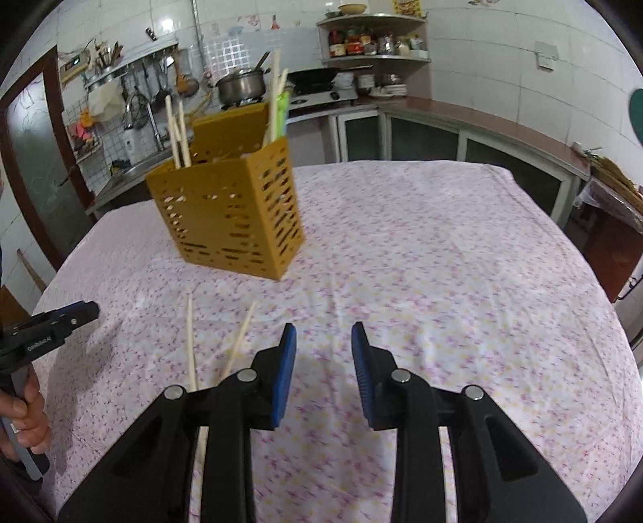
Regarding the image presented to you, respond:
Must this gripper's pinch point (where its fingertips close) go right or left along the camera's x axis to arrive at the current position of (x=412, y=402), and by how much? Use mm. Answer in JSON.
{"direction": "right", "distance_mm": 27}

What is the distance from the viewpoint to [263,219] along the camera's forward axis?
0.210 metres

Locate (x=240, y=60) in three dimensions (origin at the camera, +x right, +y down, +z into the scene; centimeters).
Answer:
(-50.4, -125.6, 106.9)

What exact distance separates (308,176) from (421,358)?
1.199ft

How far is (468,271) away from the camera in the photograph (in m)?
0.226

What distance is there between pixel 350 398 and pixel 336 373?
0.077 feet

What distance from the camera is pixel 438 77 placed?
117.9 centimetres

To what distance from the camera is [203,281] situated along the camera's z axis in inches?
10.40

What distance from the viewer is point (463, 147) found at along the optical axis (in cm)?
85.9

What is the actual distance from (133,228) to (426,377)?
55.1 centimetres

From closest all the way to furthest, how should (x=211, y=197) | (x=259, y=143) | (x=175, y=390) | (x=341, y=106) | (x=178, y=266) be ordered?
(x=175, y=390)
(x=211, y=197)
(x=259, y=143)
(x=178, y=266)
(x=341, y=106)

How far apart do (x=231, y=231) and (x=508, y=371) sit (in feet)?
0.916

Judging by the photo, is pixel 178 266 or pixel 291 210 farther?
pixel 178 266

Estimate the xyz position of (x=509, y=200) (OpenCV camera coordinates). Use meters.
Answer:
(0.314, -0.108, 0.318)

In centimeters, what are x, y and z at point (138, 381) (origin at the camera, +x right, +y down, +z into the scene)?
(-18.1, 11.5, 17.3)

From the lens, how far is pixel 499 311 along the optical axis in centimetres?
18.6

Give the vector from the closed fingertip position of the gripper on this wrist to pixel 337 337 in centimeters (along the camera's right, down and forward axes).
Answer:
(1.2, 2.3, 6.9)

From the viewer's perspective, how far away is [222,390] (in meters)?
0.070

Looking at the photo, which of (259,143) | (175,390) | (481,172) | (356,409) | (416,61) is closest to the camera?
(175,390)

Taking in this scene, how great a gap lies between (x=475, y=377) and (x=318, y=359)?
0.417 feet

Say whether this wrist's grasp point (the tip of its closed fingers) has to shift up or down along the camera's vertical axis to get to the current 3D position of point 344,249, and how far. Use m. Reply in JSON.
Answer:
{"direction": "up", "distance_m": 0.054}

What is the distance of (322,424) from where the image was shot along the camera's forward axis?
0.481 ft

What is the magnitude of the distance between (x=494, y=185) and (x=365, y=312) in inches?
14.26

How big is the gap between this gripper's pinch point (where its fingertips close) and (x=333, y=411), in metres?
0.071

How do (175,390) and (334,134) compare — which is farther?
(334,134)

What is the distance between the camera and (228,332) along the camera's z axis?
21.2 cm

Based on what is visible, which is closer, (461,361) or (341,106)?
(461,361)
